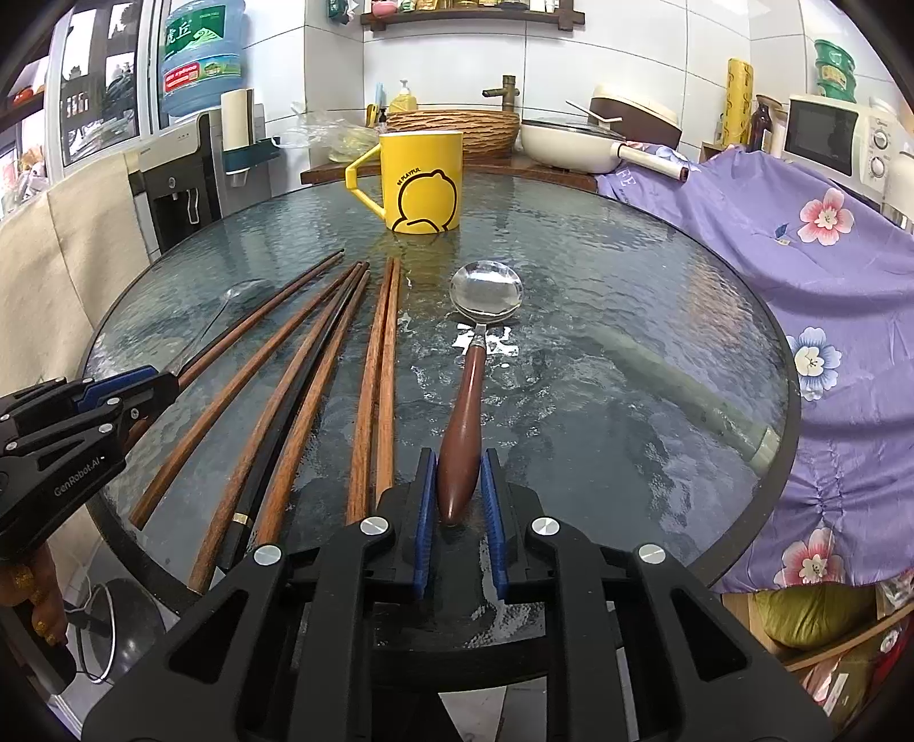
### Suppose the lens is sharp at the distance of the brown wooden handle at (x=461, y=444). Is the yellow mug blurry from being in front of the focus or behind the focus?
behind the focus

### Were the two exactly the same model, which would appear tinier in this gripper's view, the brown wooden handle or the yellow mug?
the yellow mug

